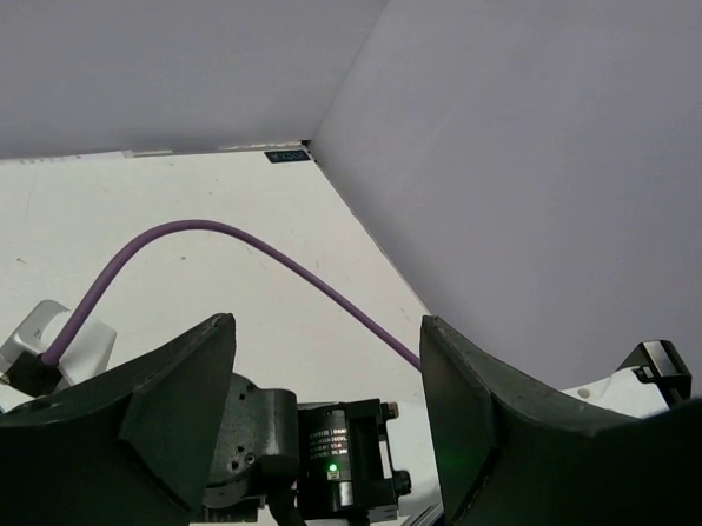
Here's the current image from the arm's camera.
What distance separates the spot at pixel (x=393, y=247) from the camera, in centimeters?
98.0 centimeters

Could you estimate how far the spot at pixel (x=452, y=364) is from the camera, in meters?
0.103 meters

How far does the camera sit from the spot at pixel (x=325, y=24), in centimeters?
83.1 centimeters

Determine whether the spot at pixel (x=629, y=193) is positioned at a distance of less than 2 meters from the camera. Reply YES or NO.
YES

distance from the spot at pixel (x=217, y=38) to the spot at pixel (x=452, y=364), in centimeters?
76.5 centimeters

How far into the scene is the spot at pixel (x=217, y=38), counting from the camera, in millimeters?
726 millimeters

